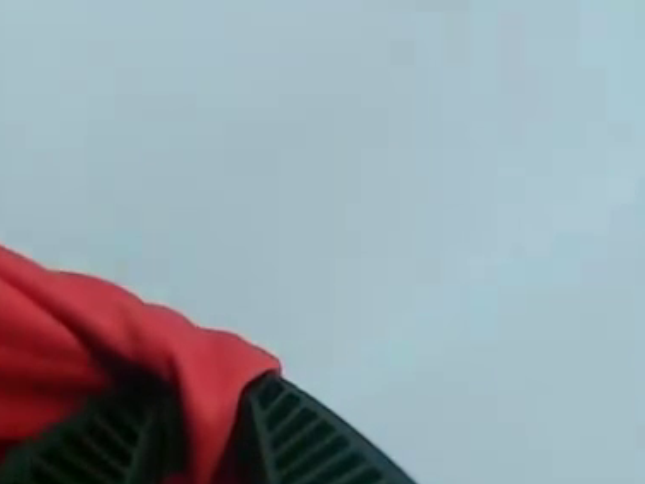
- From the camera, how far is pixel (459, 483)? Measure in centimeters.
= 49.7
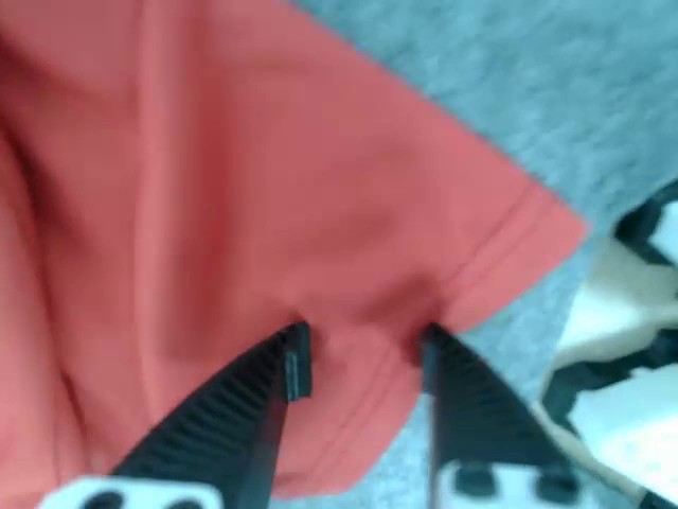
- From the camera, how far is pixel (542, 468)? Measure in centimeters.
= 8.0
